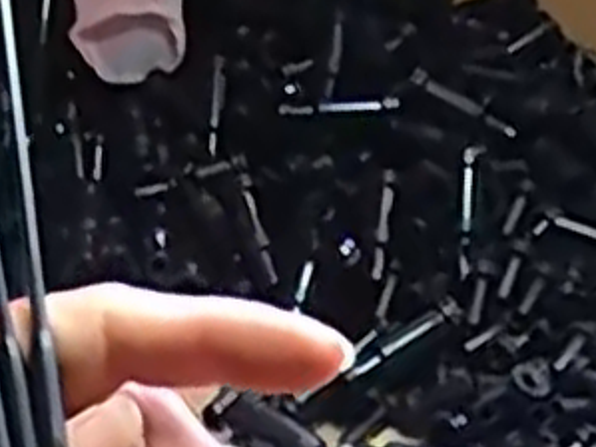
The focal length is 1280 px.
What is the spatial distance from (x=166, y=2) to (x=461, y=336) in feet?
0.945

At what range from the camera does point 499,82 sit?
763 millimetres

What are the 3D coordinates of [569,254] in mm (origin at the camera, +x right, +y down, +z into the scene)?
(142, 16, 696)

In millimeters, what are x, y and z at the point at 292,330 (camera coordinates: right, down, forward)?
(-1, 18, 221)

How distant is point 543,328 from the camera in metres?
0.656

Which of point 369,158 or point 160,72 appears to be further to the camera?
point 160,72

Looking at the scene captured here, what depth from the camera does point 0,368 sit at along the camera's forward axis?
21.7 cm

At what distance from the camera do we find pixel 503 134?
28.95 inches

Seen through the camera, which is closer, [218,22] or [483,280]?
[483,280]

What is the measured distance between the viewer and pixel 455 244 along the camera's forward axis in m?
0.670

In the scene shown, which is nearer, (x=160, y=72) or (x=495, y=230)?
(x=495, y=230)

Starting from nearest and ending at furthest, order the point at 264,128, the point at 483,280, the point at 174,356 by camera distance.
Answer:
the point at 174,356 → the point at 483,280 → the point at 264,128

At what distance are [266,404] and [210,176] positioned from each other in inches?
6.10

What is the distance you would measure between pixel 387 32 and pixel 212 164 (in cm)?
13.4

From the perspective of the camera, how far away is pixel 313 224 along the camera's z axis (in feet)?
2.250

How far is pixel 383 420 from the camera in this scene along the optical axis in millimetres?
639

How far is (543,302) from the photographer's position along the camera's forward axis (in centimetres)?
66.1

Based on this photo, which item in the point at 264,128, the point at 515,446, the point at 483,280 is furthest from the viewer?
the point at 264,128

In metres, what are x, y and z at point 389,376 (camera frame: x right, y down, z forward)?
(0.044, 0.073, 0.633)

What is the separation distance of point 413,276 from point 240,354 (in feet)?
1.490

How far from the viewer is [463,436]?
24.50 inches

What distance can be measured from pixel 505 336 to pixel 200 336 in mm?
448

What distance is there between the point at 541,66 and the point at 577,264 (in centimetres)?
14.6
